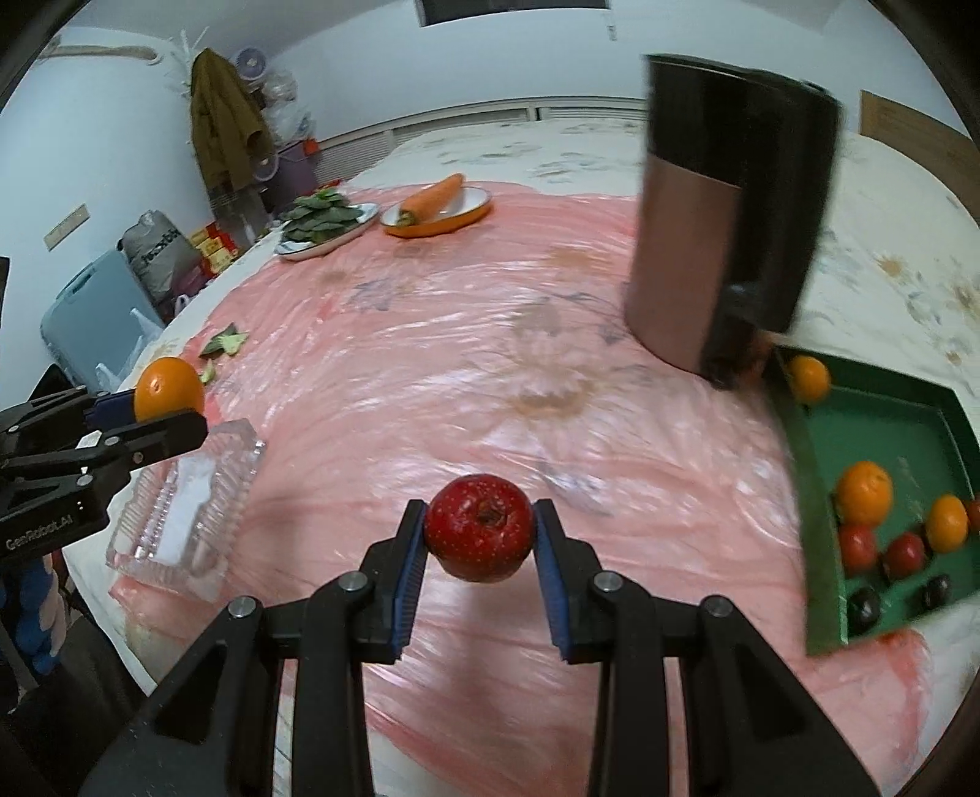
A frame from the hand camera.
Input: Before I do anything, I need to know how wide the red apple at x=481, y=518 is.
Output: Width-wise, the red apple at x=481, y=518 comes in at 3.1 centimetres.
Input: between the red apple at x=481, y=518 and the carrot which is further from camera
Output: Depth comparison of the red apple at x=481, y=518 and the carrot: the farther is the carrot.
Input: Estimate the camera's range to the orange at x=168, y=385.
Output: The camera is separated from the orange at x=168, y=385 by 12.4 centimetres.
